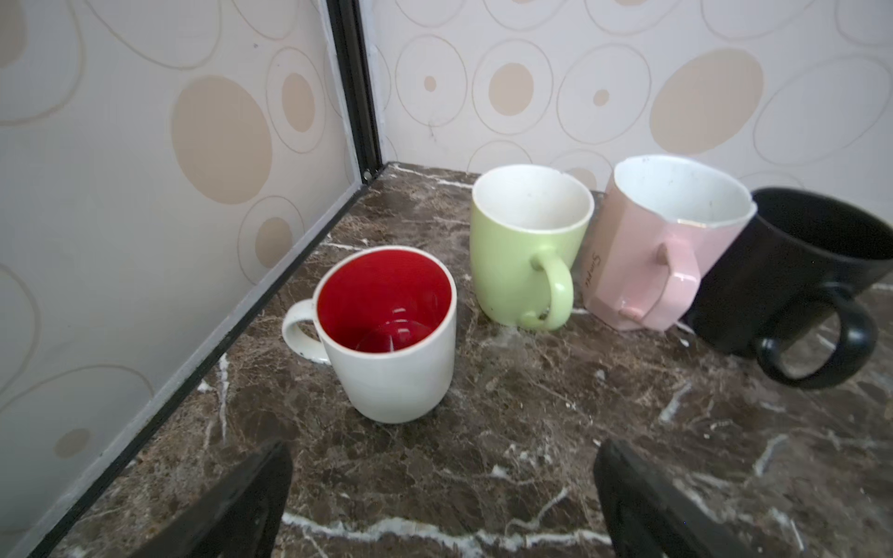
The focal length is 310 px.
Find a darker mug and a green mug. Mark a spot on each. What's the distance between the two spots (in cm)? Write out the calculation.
Darker mug: at (810, 252), depth ≈ 18.6 cm
Green mug: at (531, 204), depth ≈ 25.3 cm
Gap in the image plane ≈ 15.4 cm
Depth gap = 25.3 − 18.6 = 6.7 cm
Distance = √(gap in the image plane² + depth gap²) = √(15.4² + 6.7²) = 16.8 cm
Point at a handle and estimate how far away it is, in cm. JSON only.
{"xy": [308, 347], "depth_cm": 22.2}
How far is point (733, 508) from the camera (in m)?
0.181
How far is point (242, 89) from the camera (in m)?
0.300
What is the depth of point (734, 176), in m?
0.398
